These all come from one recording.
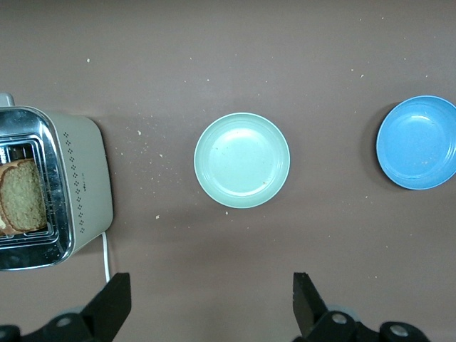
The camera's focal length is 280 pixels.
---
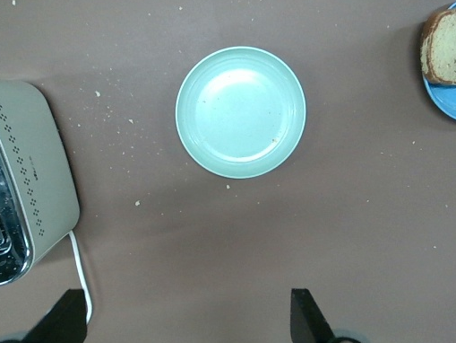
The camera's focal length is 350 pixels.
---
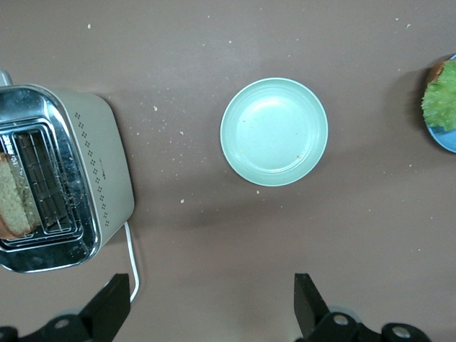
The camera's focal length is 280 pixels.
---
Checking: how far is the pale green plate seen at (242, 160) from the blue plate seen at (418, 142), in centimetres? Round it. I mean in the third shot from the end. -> 38 centimetres
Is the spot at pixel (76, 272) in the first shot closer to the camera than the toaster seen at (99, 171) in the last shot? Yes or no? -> No
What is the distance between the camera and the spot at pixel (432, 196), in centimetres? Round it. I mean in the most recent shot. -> 57 centimetres
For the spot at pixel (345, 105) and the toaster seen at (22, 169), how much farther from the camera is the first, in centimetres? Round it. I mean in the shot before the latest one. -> 16 centimetres
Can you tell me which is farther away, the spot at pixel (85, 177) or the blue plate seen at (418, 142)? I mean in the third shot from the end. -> The blue plate seen at (418, 142)
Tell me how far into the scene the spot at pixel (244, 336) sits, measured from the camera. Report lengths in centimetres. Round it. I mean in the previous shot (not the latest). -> 63 centimetres
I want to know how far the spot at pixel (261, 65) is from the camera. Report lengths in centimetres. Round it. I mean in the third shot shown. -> 51 centimetres
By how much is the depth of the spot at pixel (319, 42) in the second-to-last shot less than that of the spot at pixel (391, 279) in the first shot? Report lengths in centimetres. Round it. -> 10 centimetres
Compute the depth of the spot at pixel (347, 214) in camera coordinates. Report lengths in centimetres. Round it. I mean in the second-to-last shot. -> 60 centimetres
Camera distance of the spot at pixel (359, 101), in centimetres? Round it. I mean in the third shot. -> 53 centimetres
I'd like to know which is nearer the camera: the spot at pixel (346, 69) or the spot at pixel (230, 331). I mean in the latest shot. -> The spot at pixel (346, 69)
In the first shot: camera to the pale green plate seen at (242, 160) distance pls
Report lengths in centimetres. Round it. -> 59 centimetres
